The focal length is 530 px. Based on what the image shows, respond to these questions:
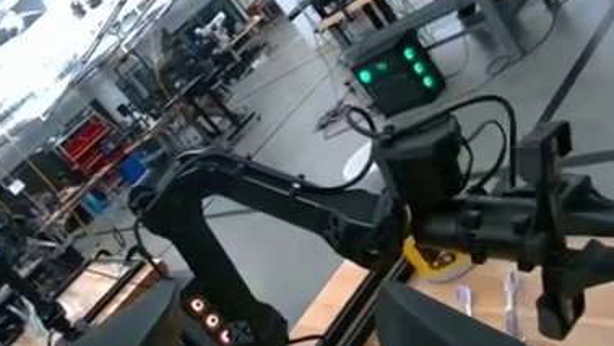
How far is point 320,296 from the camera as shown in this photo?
96.8cm

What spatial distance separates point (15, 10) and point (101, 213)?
6.862ft

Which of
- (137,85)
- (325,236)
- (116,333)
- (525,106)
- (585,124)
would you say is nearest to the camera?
(116,333)

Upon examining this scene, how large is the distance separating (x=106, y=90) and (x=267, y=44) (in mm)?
1754

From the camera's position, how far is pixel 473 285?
75.3 centimetres

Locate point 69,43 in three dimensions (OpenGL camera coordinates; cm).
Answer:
(-233.3, 127.9, -499.6)

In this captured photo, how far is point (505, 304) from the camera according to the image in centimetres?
68.8

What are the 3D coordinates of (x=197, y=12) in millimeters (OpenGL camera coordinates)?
(-1143, 1650, -5455)

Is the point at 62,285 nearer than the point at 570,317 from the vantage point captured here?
No

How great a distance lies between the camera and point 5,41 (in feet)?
15.548

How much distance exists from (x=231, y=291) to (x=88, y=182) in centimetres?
495.6

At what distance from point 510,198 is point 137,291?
5.250ft

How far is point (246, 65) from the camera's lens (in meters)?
5.680

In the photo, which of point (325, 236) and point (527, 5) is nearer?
point (325, 236)

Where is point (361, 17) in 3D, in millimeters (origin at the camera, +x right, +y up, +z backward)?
(381, 1145, -4088)

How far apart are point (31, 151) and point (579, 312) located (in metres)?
5.304

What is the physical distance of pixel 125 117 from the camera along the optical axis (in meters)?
5.277

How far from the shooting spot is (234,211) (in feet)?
15.437

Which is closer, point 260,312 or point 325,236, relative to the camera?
point 325,236

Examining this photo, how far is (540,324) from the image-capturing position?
490 millimetres

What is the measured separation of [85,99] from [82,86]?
130mm

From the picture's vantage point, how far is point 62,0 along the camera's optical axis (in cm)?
494.0

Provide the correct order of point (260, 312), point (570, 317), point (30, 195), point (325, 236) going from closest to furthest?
1. point (570, 317)
2. point (325, 236)
3. point (260, 312)
4. point (30, 195)
